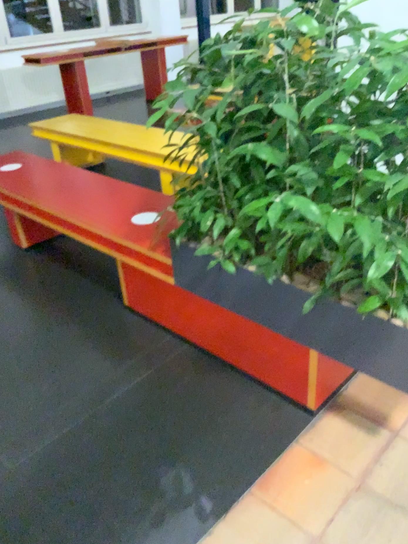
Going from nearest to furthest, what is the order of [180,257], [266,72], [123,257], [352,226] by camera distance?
[352,226] < [266,72] < [180,257] < [123,257]

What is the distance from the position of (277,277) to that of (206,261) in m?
0.33

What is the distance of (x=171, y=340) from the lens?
2.17 meters

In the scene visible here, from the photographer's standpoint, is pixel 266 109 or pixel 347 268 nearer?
pixel 347 268

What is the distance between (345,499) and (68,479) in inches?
34.8

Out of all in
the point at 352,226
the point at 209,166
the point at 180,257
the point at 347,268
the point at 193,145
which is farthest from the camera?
the point at 180,257

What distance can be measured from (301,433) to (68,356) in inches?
42.3

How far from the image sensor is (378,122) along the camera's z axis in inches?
45.8

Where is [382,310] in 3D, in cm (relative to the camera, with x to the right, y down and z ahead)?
(49, 10, 129)

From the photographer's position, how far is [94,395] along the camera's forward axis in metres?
1.89

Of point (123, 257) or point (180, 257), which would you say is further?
point (123, 257)

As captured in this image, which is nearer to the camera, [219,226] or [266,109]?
[266,109]

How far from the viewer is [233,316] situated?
5.89 feet

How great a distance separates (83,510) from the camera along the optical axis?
146 centimetres

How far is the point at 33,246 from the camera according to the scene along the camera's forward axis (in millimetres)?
3151

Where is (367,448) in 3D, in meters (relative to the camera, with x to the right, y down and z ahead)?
(0.55, 0.59, 1.59)

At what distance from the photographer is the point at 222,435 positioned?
1.69m

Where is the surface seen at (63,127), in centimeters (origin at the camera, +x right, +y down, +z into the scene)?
(-129, -133, 435)

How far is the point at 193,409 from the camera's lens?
71.1 inches

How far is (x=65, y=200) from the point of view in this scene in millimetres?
2625

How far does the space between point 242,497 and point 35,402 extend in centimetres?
91

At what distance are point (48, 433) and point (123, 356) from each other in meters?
0.48

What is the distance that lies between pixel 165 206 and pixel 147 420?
1037 millimetres
